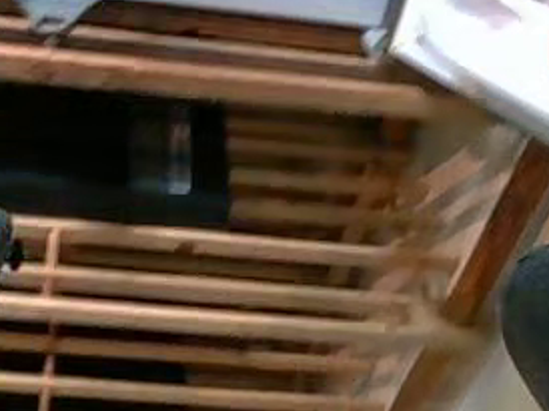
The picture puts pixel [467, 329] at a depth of 57 centimetres.
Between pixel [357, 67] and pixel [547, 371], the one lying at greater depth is pixel [357, 67].
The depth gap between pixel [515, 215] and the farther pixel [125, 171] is 9 centimetres.
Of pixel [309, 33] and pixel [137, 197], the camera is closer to pixel [309, 33].
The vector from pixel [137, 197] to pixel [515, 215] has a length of 25 centimetres.
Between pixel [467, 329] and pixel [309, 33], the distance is 24 centimetres.
